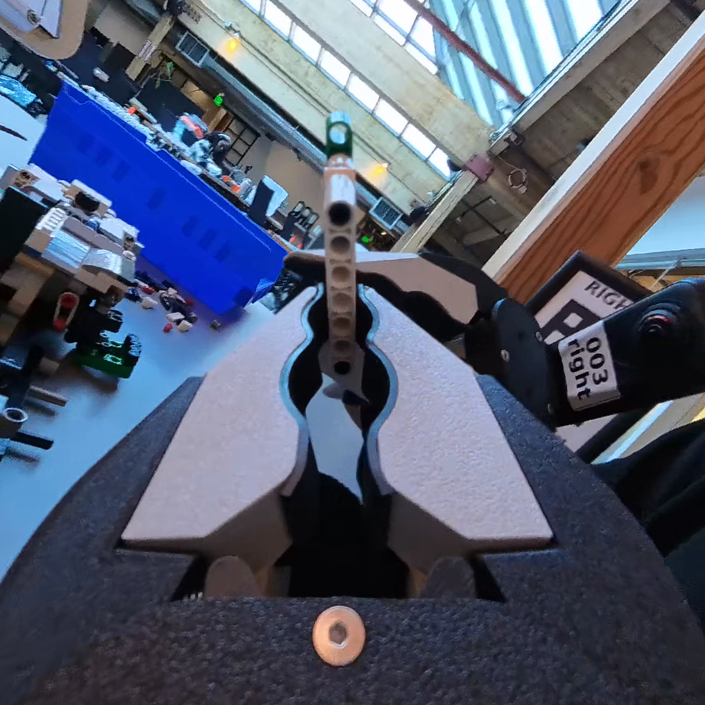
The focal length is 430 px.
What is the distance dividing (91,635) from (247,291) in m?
0.470

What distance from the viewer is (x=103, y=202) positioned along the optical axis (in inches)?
10.78

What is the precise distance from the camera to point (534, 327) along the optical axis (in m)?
0.236

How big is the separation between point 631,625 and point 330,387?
0.492 ft

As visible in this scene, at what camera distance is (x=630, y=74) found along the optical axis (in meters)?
3.163

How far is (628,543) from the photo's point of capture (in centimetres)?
6.5

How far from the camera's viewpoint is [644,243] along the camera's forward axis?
10.953 ft

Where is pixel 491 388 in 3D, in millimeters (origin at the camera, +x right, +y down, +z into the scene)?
(30, 7, 94)

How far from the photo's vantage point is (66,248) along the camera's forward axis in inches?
8.48

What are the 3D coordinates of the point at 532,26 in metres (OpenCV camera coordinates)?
(1.818, -3.314, 4.249)

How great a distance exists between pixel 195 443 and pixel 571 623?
0.064m

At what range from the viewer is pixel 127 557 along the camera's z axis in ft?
0.203

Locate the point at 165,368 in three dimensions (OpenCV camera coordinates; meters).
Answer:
(-0.137, 0.011, 0.311)

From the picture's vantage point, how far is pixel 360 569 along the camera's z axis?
229 mm

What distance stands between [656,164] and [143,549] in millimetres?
1071

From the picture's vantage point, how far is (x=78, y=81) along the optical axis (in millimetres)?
3047
